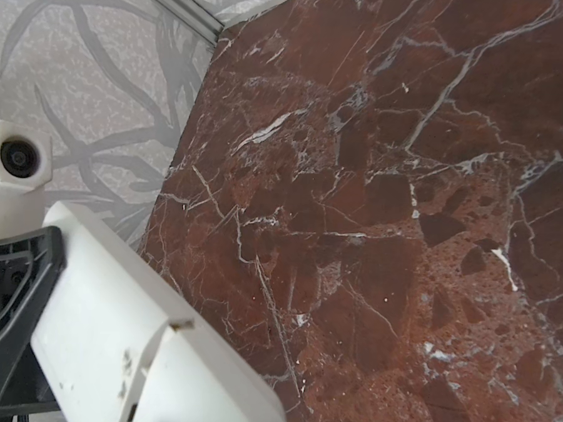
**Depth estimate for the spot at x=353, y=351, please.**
32.1 cm

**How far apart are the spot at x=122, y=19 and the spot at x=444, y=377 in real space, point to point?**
65.8 cm

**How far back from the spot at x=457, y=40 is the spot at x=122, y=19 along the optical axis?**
30.2 cm

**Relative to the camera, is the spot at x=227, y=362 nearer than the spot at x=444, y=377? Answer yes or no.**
Yes

